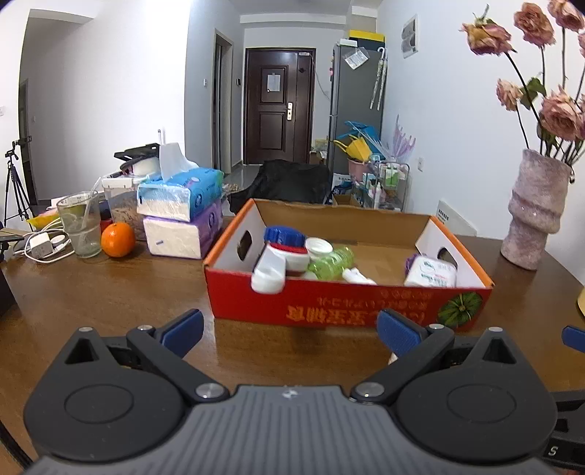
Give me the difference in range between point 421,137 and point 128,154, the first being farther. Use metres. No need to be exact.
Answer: ~1.2 m.
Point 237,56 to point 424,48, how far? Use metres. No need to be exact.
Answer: ~3.2 m.
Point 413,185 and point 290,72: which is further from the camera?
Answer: Point 290,72.
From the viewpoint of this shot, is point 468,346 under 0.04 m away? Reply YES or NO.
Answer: NO.
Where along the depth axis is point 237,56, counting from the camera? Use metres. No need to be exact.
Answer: ~3.5 m.
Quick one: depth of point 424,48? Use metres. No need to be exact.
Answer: ~1.4 m.
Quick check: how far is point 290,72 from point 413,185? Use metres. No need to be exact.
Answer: ~3.3 m.
